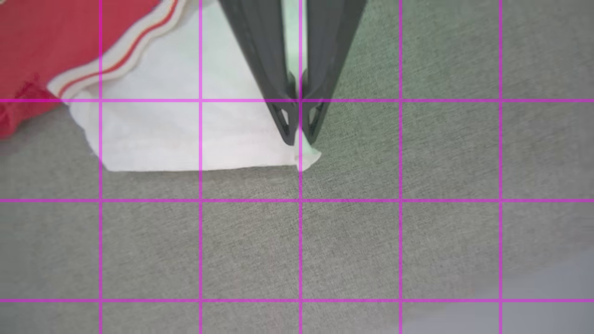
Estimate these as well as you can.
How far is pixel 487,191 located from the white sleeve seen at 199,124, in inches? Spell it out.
seven inches
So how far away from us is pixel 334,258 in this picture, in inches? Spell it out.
six inches
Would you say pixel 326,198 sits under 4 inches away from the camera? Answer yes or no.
no
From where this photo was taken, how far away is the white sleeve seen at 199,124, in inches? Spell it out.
five inches
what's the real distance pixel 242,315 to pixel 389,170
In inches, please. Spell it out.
five inches
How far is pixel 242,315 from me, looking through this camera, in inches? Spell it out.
six inches
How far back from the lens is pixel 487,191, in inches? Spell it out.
five inches
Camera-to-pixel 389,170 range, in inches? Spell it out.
five inches
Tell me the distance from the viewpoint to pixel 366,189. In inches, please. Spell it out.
six inches
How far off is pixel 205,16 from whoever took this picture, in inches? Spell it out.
five inches
